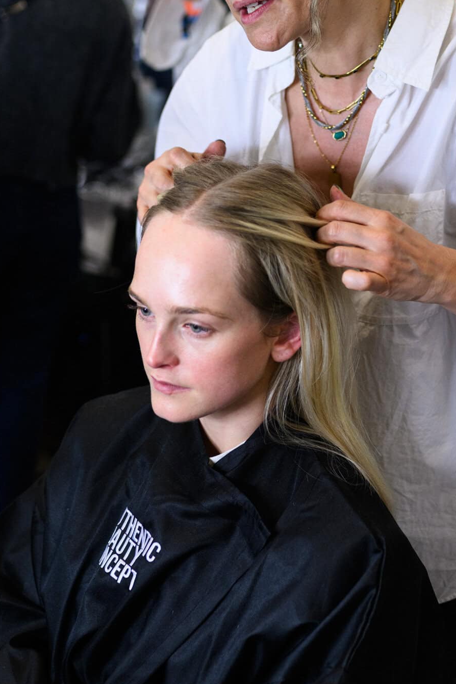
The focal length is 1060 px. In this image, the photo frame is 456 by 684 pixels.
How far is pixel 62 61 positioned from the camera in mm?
2261

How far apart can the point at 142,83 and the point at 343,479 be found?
241 cm

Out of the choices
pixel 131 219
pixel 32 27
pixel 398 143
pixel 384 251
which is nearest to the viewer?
pixel 384 251

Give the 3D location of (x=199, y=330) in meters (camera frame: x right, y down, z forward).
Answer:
(-0.03, -0.01, 1.09)

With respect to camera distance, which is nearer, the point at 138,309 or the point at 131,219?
the point at 138,309

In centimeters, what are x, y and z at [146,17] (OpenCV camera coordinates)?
(-16, -65, 216)

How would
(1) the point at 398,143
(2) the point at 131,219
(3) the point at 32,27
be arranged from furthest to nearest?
1. (2) the point at 131,219
2. (3) the point at 32,27
3. (1) the point at 398,143

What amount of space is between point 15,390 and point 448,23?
160cm

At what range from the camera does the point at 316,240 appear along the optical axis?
3.58 ft

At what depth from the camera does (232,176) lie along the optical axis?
112 centimetres

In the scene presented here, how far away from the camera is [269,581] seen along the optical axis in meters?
1.04

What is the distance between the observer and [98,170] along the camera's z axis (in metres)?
2.87

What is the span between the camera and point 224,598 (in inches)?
41.8

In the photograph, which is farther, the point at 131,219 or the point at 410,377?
the point at 131,219

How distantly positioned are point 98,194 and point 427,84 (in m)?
1.90

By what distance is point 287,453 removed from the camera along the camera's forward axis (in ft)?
3.71

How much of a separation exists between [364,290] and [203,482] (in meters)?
0.28

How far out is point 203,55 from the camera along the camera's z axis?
1.32 meters

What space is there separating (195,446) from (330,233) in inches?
11.8

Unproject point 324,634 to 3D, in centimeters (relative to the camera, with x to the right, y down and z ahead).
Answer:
(9, 27, 98)

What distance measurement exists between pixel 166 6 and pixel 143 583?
133 cm

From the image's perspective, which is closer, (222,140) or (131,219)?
(222,140)

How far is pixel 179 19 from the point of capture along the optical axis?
2.09m
